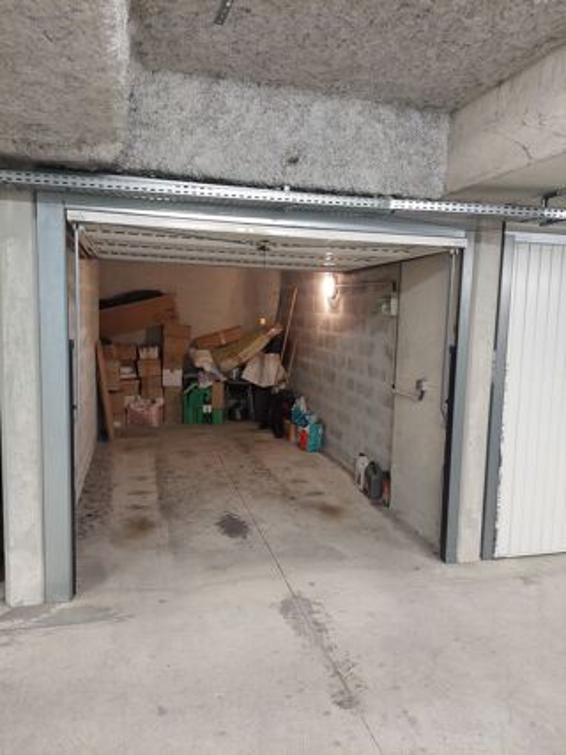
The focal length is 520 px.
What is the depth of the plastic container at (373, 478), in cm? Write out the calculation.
Edges: (374, 460), (372, 501)
Actual size ≈ 36.6 cm
Apparent size = √((374 − 372)² + (501 − 460)²) = 41 px
Distance from the camera = focal length × actual size ÷ apparent size = 520 × 36.6 ÷ 41 = 464.2 cm
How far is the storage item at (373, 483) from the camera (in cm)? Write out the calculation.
Edges: (374, 460), (372, 501)
Actual size ≈ 36.6 cm
Apparent size = √((374 − 372)² + (501 − 460)²) = 41 px
Distance from the camera = focal length × actual size ÷ apparent size = 520 × 36.6 ÷ 41 = 464.2 cm
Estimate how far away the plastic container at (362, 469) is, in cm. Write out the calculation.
Edges: (364, 452), (357, 487)
Actual size ≈ 33.1 cm
Apparent size = √((364 − 357)² + (487 − 452)²) = 36 px
Distance from the camera = focal length × actual size ÷ apparent size = 520 × 33.1 ÷ 36 = 478.1 cm
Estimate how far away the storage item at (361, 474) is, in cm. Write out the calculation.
Edges: (365, 454), (358, 489)
Actual size ≈ 33.5 cm
Apparent size = √((365 − 358)² + (489 − 454)²) = 36 px
Distance from the camera = focal length × actual size ÷ apparent size = 520 × 33.5 ÷ 36 = 483.9 cm
